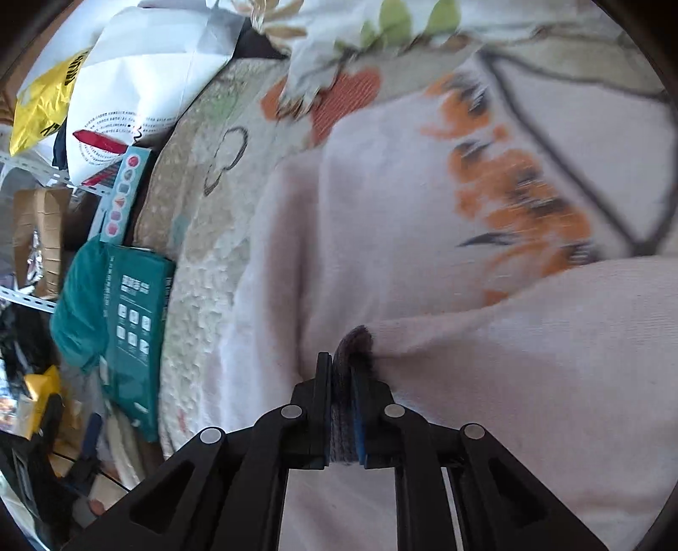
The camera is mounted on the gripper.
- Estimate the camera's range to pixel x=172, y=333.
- It's about 31.5 centimeters away.
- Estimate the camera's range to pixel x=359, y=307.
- It's about 15.7 centimeters away.
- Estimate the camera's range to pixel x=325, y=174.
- It's about 18.9 centimeters away.
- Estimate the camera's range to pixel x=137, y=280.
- It's about 32.9 centimeters away.
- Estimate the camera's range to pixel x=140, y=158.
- It's about 36.1 centimeters away.
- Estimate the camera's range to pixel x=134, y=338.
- It's about 33.2 centimeters away.
